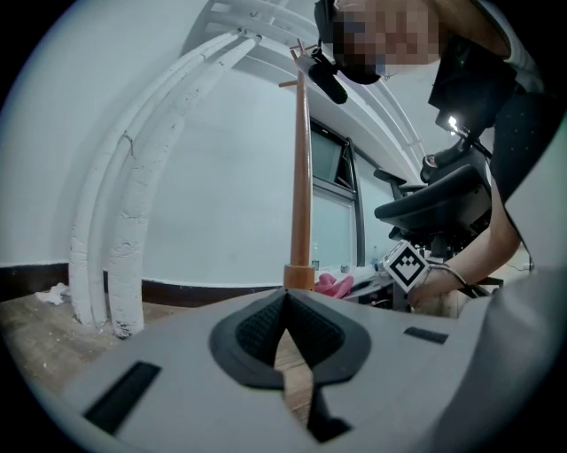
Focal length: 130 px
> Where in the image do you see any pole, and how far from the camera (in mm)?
(301, 168), 235 millimetres
